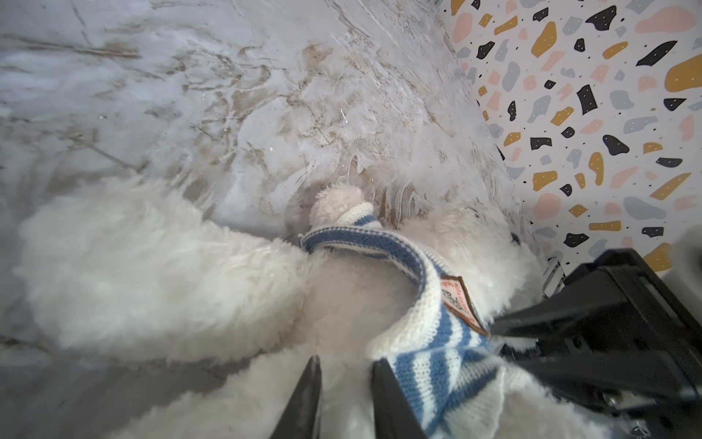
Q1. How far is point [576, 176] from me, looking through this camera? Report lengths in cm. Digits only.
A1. 56.9

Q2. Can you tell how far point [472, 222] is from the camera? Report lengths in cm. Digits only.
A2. 18.4

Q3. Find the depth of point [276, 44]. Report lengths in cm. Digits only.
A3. 25.1

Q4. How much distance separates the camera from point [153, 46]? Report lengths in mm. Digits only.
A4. 177

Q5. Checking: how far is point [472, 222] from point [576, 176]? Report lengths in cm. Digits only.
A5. 59.3

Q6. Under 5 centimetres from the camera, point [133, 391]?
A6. Nope

